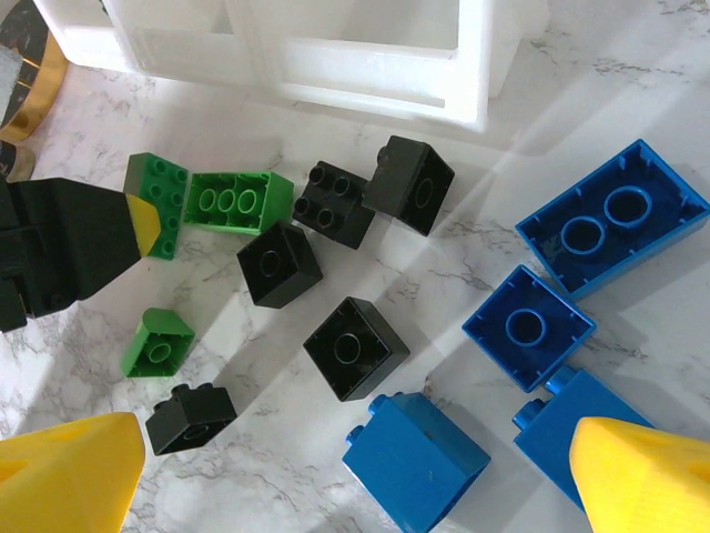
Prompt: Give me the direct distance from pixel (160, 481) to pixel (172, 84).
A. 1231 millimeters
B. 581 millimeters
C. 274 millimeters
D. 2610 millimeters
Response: C

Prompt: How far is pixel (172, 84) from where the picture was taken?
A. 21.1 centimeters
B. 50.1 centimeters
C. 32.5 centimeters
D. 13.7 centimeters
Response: C

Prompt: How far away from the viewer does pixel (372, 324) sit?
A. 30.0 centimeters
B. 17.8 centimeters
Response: B

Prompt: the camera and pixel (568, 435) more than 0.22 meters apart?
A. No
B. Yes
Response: A

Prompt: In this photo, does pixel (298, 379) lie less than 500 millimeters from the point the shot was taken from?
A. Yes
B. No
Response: A

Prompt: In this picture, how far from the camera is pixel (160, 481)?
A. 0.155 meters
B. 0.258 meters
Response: B

